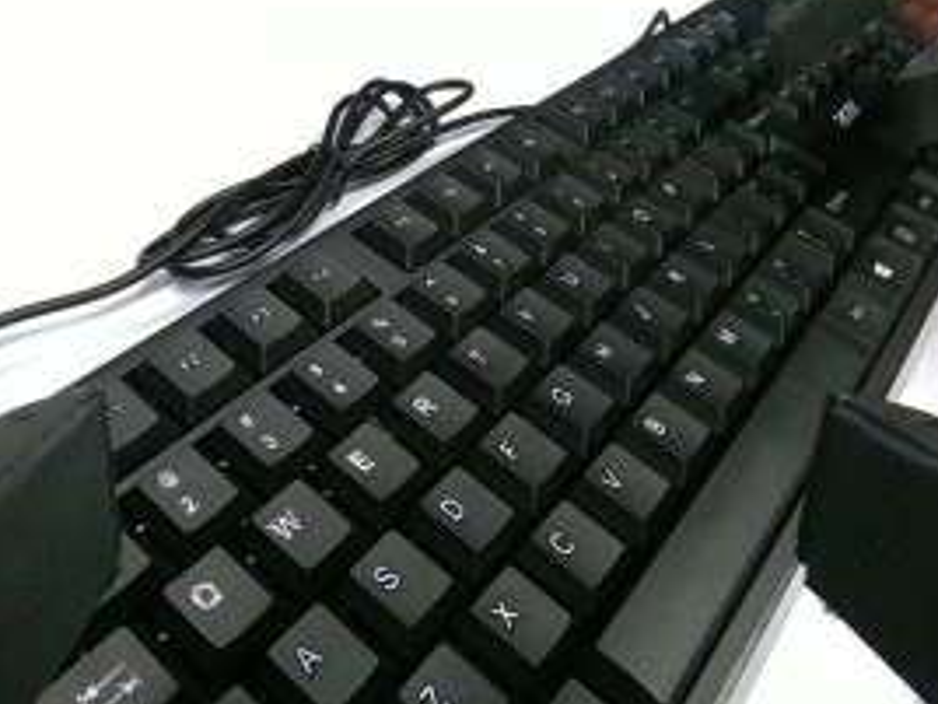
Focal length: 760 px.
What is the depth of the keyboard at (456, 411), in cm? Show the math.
Physical span ≈ 12.9 cm
Edge pixels: (225, 292), (781, 580)
Apparent span = √((781 − 225)² + (580 − 292)²) = 626 px
Distance from the camera = focal length × physical span / apparent span = 760 × 12.9 / 626 = 15.7 cm
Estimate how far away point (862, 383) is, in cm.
18.7
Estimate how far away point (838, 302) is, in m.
0.198
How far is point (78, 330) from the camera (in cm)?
18.4
